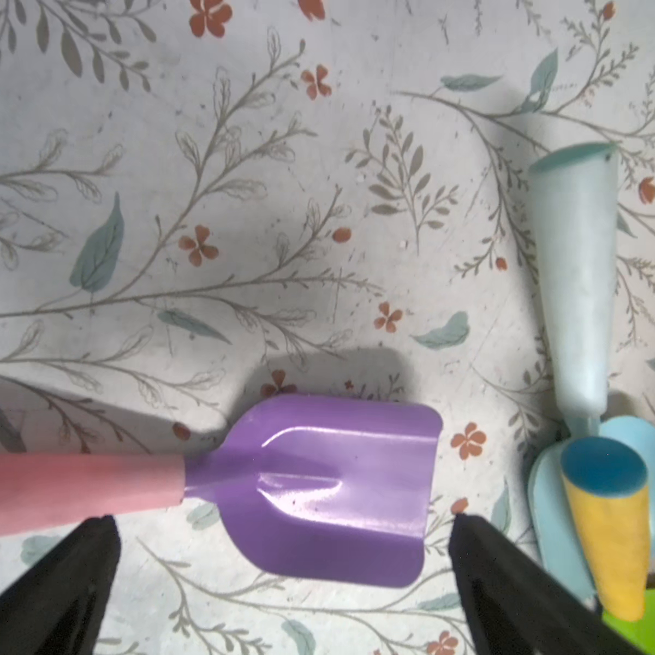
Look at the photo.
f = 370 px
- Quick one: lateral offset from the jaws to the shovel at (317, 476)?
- Right by 16 mm.
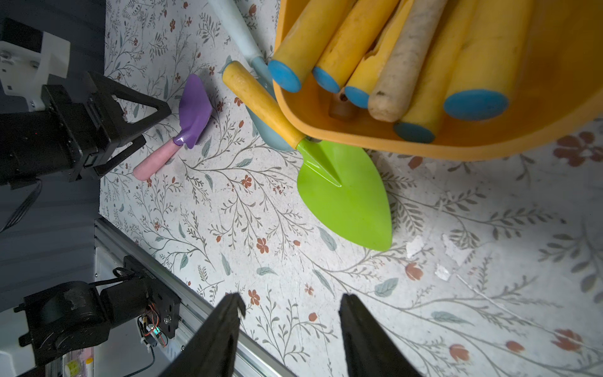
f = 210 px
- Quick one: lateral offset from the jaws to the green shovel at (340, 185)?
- Right by 44 mm.
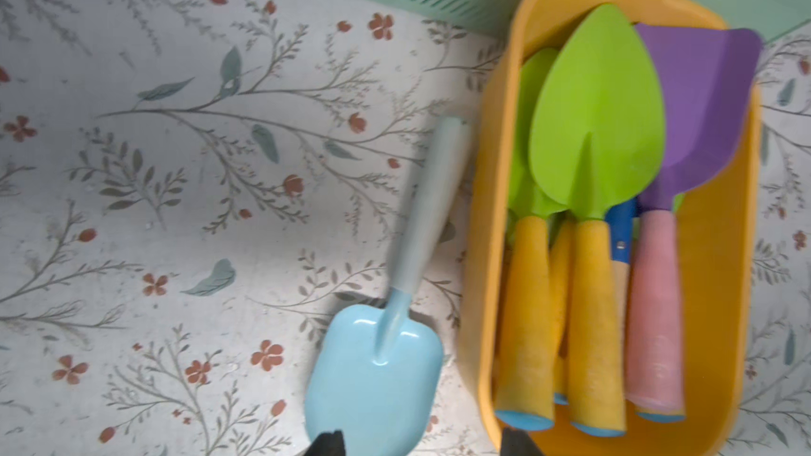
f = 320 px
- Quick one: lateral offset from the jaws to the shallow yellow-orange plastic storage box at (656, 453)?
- Right by 137 mm.
